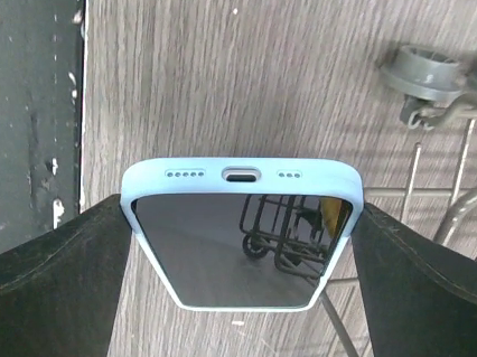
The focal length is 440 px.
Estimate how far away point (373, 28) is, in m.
0.20
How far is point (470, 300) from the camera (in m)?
0.07
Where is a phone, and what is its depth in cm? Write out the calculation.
Location: (239, 233)
Opposite edges: (136, 234), (349, 234)
Size in the image = 349 − 136 = 213 px
Actual size ≈ 7.1 cm
Depth = focal length × actual size ÷ size in the image = 440 × 7.1 ÷ 213 = 14.7 cm
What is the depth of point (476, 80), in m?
0.21
